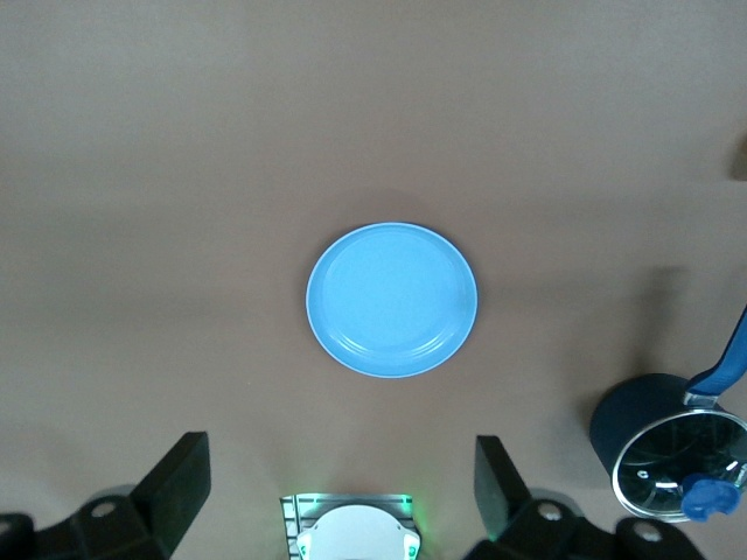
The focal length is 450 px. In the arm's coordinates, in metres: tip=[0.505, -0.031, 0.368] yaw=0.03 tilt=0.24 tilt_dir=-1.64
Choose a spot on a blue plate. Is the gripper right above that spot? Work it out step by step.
Blue plate: pixel (392, 291)
Where the gripper would land: (371, 221)
Gap right in the picture ≈ 0.024 m
Gap up in the picture ≈ -0.084 m
Picture right, in the arm's axes = (cos(yaw), sin(yaw)) = (cos(0.03), sin(0.03)) = (1.000, 0.030)
Picture up, in the arm's axes = (-sin(yaw), cos(yaw)) = (-0.030, 1.000)
Move = gap right × picture right + gap up × picture up = 0.024 × (1.000, 0.030) + (-0.084) × (-0.030, 1.000) = (0.027, -0.083) m
Goal = tip + move = (0.505, -0.031) + (0.027, -0.083) = (0.532, -0.114) m
Distance to move = √(0.027² + (-0.083)²) = 0.087 m
Lined up (within 0.02 m)? 0.087 ≥ 0.02, so no
